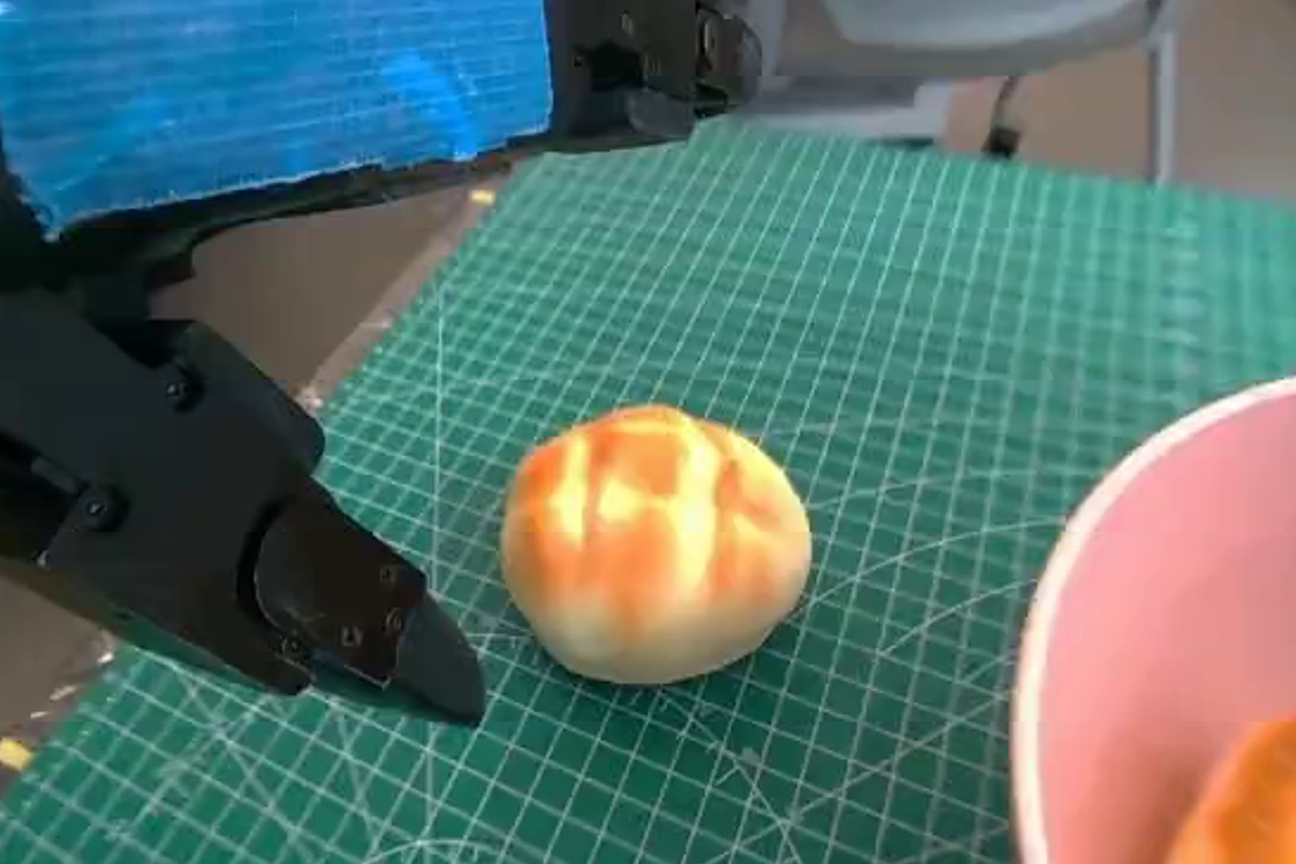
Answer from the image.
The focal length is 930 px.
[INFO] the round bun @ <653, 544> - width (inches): 2.9
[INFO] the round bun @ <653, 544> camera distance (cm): 21.4
